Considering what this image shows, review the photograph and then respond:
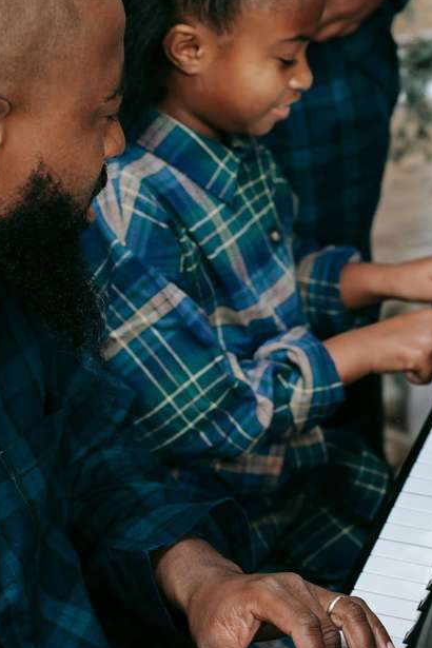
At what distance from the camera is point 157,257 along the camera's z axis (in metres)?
1.66

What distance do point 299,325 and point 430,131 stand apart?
1616 millimetres

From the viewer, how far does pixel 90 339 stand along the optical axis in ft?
4.42

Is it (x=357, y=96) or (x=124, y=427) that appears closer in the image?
(x=124, y=427)

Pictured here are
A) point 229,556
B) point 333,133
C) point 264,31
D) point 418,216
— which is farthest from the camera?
point 418,216

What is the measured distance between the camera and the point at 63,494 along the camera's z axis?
4.58 ft

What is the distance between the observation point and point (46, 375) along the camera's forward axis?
1.37 meters

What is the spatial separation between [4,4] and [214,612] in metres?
0.57

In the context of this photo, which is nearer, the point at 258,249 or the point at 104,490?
the point at 104,490

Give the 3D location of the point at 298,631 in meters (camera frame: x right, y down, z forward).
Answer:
(0.07, 0.26, 1.18)

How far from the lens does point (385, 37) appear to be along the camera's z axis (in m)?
2.24

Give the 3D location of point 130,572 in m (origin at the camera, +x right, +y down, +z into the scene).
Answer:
(-0.09, 0.25, 1.39)

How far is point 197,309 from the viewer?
1.65 m

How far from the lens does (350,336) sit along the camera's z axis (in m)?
1.85

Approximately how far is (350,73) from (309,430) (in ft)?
2.13

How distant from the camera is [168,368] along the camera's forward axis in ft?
5.37

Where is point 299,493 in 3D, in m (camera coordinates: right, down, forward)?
(0.11, 0.23, 1.86)

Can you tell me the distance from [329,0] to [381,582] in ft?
3.38

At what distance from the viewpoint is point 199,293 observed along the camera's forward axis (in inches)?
68.7

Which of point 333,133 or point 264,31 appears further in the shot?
point 333,133

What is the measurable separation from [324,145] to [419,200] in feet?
5.57

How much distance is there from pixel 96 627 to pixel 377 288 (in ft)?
2.74

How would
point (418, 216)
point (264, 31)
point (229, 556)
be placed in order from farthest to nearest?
point (418, 216), point (264, 31), point (229, 556)
